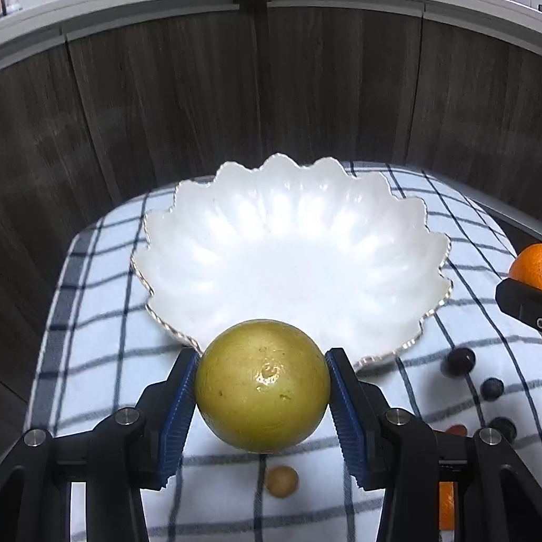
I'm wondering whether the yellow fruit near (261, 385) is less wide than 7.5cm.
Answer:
yep
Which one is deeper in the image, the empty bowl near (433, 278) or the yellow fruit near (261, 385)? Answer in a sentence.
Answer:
The empty bowl, it's more distant.
